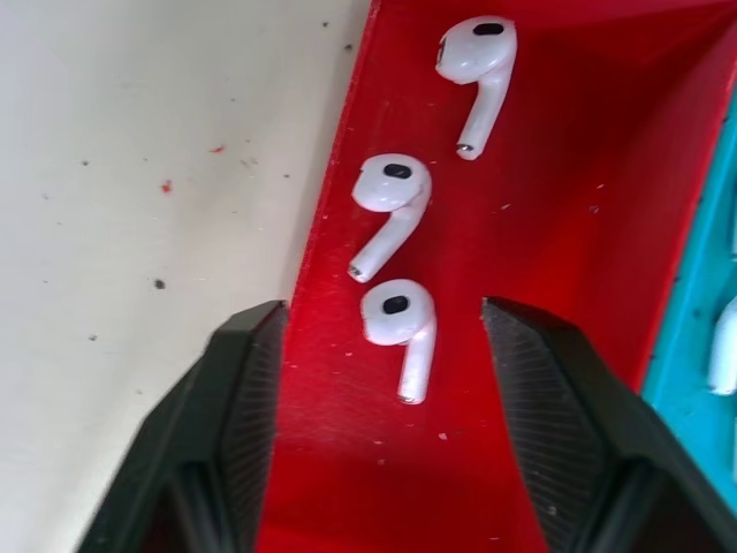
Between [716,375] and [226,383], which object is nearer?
[226,383]

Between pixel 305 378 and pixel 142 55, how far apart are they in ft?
0.349

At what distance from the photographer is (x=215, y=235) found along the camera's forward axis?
0.448 feet

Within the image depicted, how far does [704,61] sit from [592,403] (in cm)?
9.6

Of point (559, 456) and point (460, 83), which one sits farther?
point (460, 83)

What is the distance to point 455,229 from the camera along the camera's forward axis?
0.448 ft

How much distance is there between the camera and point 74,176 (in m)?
0.134

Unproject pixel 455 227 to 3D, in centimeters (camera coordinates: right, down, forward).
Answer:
(2.8, -1.4, 13.6)

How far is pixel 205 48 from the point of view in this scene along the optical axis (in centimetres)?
13.2

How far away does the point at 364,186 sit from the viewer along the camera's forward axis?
12.8cm

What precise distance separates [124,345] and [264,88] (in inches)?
3.47

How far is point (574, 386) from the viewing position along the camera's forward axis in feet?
0.217

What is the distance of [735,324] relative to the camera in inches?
4.82

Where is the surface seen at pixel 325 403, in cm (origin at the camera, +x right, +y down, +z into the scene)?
(-1.1, 3.9, 13.7)

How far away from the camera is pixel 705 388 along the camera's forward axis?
13.2 centimetres

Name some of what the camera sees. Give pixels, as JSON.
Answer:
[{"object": "tray", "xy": [577, 173]}]

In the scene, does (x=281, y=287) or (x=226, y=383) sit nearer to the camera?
(x=226, y=383)
